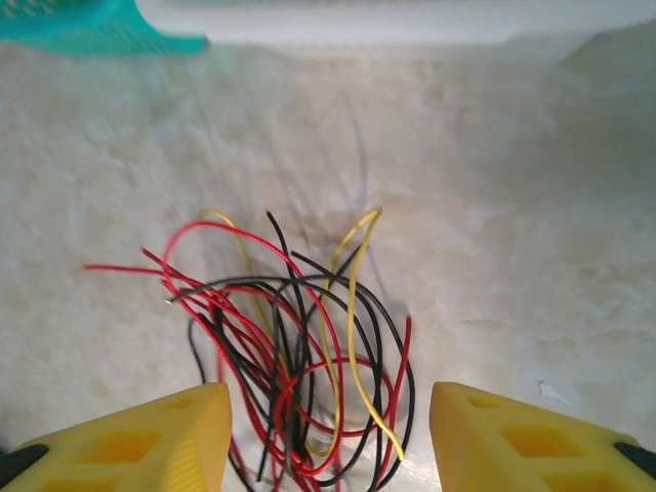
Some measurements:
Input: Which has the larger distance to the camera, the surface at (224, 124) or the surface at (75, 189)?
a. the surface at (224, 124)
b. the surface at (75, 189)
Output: b
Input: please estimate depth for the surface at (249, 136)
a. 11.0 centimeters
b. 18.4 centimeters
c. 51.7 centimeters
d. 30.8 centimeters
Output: d
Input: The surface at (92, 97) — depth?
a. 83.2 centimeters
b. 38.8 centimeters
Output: b
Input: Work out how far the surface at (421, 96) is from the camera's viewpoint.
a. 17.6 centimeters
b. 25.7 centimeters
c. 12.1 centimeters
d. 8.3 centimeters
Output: b
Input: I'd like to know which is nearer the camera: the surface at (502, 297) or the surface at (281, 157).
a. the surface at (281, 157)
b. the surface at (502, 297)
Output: b
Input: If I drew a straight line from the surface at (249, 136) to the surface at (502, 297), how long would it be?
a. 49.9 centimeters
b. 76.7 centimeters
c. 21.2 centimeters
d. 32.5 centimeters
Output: c
